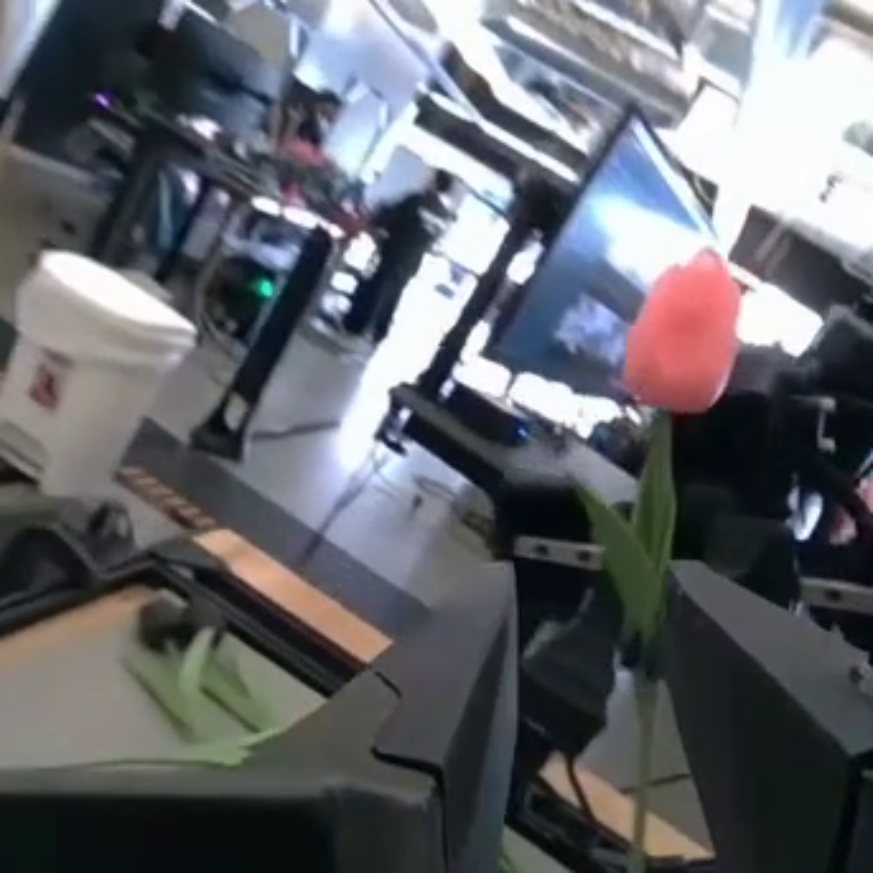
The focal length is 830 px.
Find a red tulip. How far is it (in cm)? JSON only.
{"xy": [683, 334], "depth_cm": 24.5}
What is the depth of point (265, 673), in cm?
69.0
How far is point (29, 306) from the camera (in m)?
2.252
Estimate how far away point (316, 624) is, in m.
0.802
